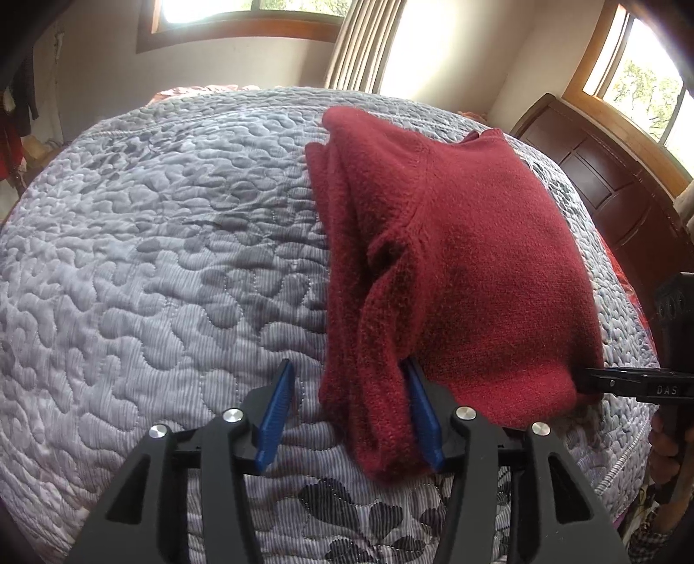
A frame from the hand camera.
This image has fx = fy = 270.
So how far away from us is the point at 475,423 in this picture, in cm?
6.8 cm

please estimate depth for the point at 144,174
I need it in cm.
18.6 cm

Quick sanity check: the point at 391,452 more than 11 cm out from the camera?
no

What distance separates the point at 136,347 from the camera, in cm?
10.8 cm

